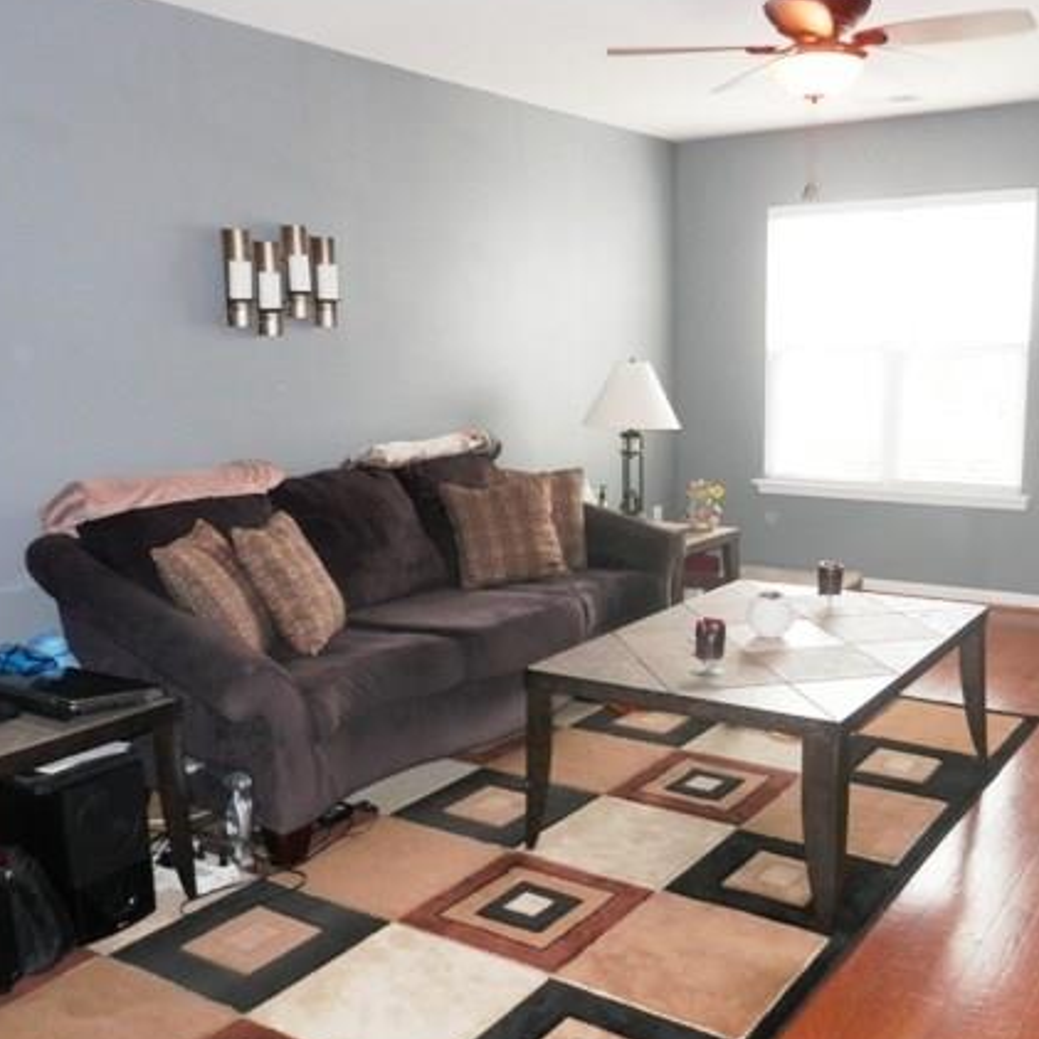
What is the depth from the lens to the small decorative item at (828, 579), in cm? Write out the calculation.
Edge pixels: (830, 559), (830, 604)
Actual size parallel to the image plane ≈ 14.2 cm
Apparent size = 604 - 559 = 45 px
Focal length ≈ 1140 px
Depth = focal length × actual size / apparent size = 1140 × 14.2 / 45 = 359.7 cm
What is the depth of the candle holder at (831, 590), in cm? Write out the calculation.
Edge pixels: (830, 560), (826, 614)
Actual size parallel to the image plane ≈ 17.4 cm
Apparent size = √((830 - 826)² + (614 - 560)²) = 54 px
Depth = focal length × actual size / apparent size = 1140 × 17.4 / 54 = 367.3 cm
